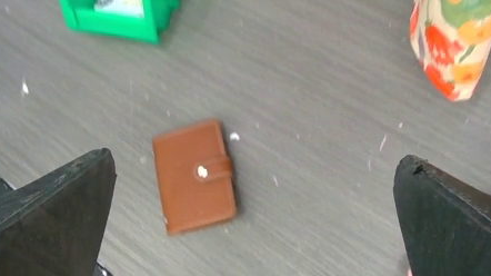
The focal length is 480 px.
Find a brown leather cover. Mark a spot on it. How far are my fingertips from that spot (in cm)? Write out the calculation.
Where the fingertips would meet: pixel (252, 162), depth ≈ 14.9 cm
Brown leather cover: pixel (190, 156), depth ≈ 50.0 cm
Ahead = object depth - fingertip depth = 50.0 - 14.9 = 35.1 cm
Right of the fingertips ≈ -7.1 cm
Down from the fingertips ≈ 3.6 cm
Distance = sqrt(ahead^2 + right^2 + down^2) = sqrt(35.1^2 + (-7.1)^2 + 3.6^2) = 36.0 cm
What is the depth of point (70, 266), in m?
0.116
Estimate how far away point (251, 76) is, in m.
0.528
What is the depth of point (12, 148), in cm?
57.2
